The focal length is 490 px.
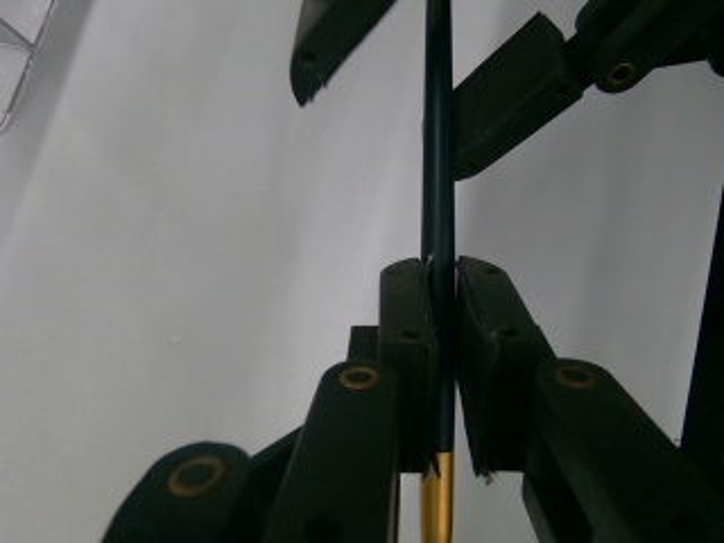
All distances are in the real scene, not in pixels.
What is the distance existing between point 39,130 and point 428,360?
0.715 ft

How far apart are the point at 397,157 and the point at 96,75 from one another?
0.447 ft

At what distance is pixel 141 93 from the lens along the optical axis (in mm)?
217

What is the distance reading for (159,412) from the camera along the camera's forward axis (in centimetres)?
19.7

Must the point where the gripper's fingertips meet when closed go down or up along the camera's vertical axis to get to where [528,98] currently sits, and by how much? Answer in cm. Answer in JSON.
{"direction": "up", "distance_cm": 4.5}

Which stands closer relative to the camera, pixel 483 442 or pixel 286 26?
pixel 483 442

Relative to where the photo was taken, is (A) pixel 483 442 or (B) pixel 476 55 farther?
(B) pixel 476 55

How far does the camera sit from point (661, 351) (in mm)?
193

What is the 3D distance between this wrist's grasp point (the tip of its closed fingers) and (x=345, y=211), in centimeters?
10.3

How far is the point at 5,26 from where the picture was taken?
20.0cm

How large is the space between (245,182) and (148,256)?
0.165 feet

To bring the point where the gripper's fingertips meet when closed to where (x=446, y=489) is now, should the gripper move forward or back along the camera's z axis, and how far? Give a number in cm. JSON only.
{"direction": "back", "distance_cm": 2.6}

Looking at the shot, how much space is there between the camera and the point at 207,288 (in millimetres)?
204

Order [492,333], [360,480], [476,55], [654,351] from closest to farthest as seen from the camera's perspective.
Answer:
[360,480] < [492,333] < [654,351] < [476,55]

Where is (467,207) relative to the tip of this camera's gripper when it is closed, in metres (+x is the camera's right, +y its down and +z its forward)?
(0.028, -0.034, 0.093)

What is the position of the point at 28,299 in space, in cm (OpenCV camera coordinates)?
(-13.6, 1.2, 20.5)

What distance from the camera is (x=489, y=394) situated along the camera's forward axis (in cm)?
7.5

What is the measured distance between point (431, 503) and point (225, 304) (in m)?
0.138

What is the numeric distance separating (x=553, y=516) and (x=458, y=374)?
0.030 m

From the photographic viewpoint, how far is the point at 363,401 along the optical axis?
6.6 cm

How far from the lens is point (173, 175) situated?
0.692 feet

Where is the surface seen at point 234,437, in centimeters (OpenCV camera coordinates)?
(-5.0, 6.5, 19.5)

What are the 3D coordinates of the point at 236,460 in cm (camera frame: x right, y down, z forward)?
(-1.5, 2.2, 5.9)

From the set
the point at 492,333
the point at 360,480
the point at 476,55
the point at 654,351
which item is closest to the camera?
the point at 360,480

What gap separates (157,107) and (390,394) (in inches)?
7.70

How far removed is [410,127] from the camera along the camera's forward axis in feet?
0.691

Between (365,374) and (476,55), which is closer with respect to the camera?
(365,374)
